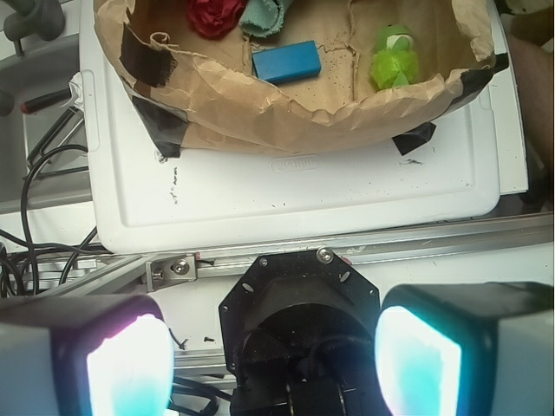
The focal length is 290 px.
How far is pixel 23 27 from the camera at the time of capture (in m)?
0.283

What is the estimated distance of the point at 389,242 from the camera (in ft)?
0.921

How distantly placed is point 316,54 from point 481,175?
8.00 inches

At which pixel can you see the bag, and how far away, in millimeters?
(286,113), 153 millimeters

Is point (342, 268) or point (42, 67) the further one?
point (42, 67)

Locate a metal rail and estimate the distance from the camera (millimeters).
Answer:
(390, 243), 281 millimeters

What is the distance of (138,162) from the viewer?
28.9 centimetres

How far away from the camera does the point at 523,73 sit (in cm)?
27.2

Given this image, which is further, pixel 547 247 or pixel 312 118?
pixel 547 247

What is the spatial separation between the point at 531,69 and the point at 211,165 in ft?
1.178

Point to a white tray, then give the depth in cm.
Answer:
[303, 185], 28.2 cm

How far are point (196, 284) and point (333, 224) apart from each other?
15.3cm

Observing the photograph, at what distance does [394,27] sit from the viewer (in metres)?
0.246

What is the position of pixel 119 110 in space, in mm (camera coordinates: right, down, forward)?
(-150, -105, 290)

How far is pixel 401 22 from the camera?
269mm

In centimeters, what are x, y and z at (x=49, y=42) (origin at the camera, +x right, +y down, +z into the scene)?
(-25.2, -19.9, 30.6)

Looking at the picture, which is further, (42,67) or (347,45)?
(42,67)

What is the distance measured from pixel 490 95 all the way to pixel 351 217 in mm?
195

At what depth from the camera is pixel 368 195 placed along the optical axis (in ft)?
0.915

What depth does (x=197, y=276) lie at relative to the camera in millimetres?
289
